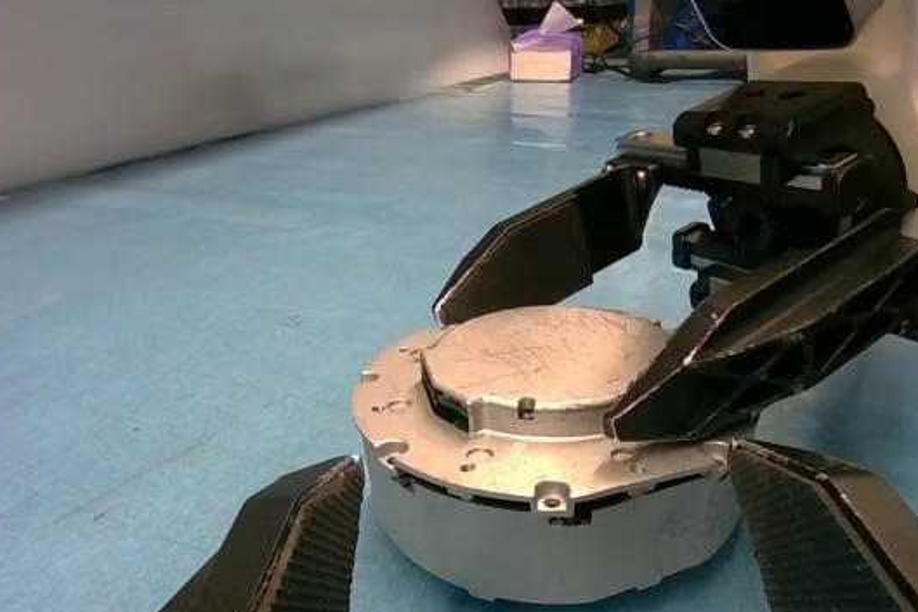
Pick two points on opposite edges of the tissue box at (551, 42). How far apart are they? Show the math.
Actual span: about 10.3 cm
Edges: (512, 42), (582, 42)
Span in the image = 582 - 512 = 70 px
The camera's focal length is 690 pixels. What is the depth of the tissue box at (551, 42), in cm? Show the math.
Depth = focal length * actual span / span in the image = 690 * 10.3 / 70 = 101.5 cm
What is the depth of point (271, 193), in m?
0.490
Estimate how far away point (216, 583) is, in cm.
7.1
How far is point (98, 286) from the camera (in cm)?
34.4
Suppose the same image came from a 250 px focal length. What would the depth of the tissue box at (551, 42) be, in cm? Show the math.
Depth = focal length * actual span / span in the image = 250 * 10.3 / 70 = 36.8 cm
